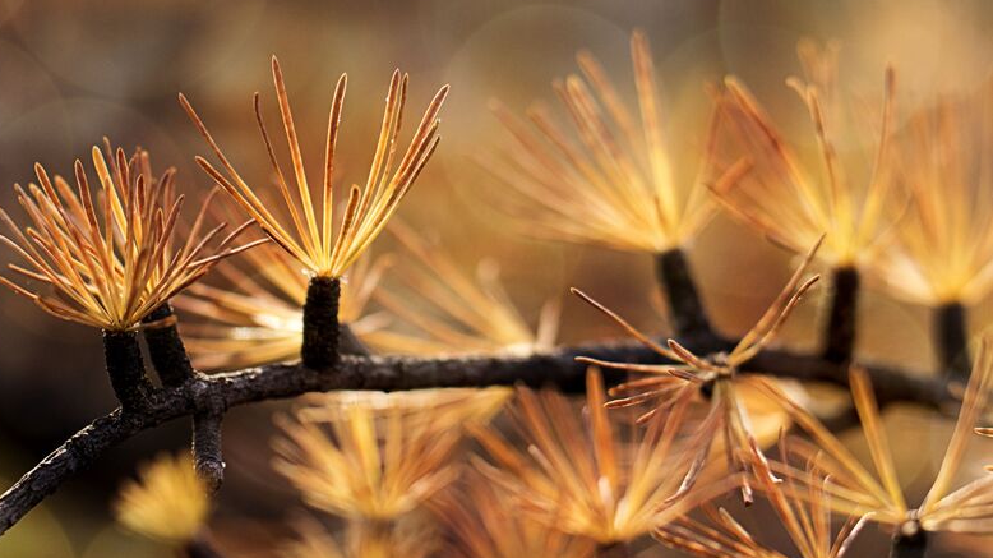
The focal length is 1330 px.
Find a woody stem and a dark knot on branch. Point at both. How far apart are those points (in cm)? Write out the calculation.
Woody stem: at (841, 316), depth ≈ 18.2 cm
Dark knot on branch: at (683, 298), depth ≈ 18.5 cm
Difference across the image ≈ 2.1 cm
Depth difference = 18.5 − 18.2 = 0.3 cm
Distance = √(difference across the image² + depth difference²) = √(2.1² + 0.3²) = 2.1 cm
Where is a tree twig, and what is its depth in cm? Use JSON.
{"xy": [299, 383], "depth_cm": 14.7}
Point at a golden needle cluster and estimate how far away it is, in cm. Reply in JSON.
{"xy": [111, 243], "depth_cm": 13.5}
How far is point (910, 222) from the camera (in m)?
0.20
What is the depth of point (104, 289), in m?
0.14
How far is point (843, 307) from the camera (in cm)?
18.2
